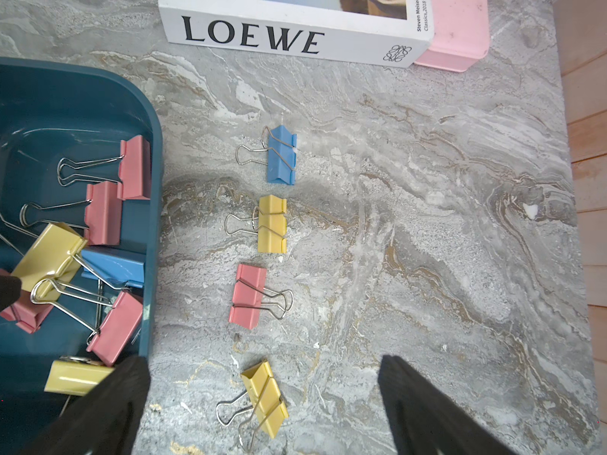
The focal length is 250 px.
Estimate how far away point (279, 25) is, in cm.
24.3
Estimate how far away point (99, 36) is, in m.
0.252
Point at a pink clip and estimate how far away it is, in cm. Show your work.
Position in the image: (120, 324)
Edges: (104, 320), (130, 336)
Size in pixels = √((130 − 104)² + (336 − 320)²) = 31 px
Physical size ≈ 2.6 cm
Depth = focal length × physical size / size in pixels = 250 × 2.6 / 31 = 21.0 cm
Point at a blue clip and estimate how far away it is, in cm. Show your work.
Position in the image: (120, 266)
Edges: (110, 280), (116, 249)
Size in pixels = √((116 − 110)² + (280 − 249)²) = 32 px
Physical size ≈ 2.6 cm
Depth = focal length × physical size / size in pixels = 250 × 2.6 / 32 = 20.3 cm
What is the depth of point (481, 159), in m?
0.308
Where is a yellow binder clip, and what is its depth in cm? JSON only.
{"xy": [261, 392], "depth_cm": 22.3}
